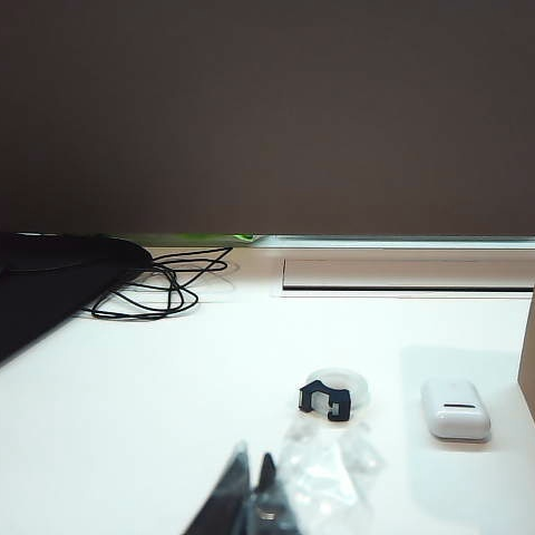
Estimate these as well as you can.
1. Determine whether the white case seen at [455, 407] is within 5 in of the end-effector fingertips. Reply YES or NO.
NO
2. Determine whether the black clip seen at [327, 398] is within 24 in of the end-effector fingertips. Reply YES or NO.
YES
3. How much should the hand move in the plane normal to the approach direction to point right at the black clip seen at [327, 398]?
0.9 in to the right and 7.5 in down
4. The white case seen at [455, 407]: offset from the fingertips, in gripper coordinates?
4.5 in to the right, 7.1 in down and 7.9 in forward
